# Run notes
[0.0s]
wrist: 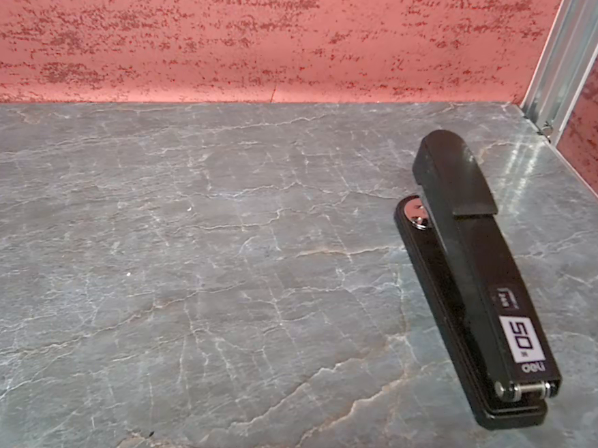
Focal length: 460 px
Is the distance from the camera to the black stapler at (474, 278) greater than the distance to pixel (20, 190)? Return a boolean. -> false
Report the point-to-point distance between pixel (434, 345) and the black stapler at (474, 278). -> Estimated: 43 millimeters.
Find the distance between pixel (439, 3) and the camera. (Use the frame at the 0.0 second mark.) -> Around 413 millimeters.
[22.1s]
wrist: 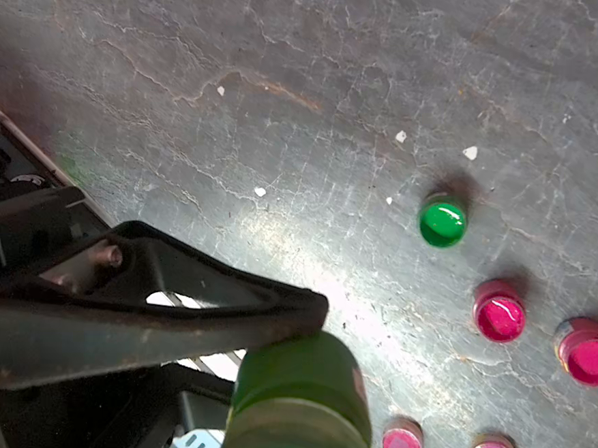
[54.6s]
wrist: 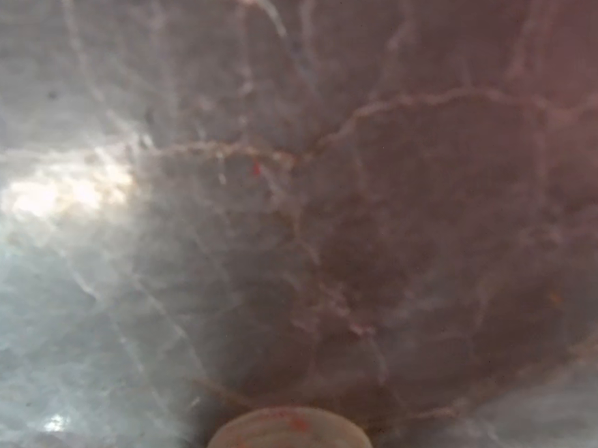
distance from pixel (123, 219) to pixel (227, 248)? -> Somewhere around 15 millimeters.
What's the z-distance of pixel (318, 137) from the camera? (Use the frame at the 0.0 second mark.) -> That's 380 millimeters.
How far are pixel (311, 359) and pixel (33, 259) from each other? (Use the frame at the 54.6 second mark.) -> Approximately 45 millimeters.
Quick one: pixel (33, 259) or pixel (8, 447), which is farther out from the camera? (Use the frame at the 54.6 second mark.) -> Pixel (8, 447), by depth.
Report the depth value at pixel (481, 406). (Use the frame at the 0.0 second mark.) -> Somewhere near 207 millimeters.
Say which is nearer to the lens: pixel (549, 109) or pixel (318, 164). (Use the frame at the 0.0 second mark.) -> It's pixel (318, 164).
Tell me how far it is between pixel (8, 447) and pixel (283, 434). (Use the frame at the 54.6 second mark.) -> Around 55 millimeters, point to point.
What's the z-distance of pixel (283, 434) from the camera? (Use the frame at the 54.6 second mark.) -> It's roughly 80 millimeters from the lens.
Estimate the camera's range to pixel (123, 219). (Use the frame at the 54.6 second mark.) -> I'd say 62 millimeters.
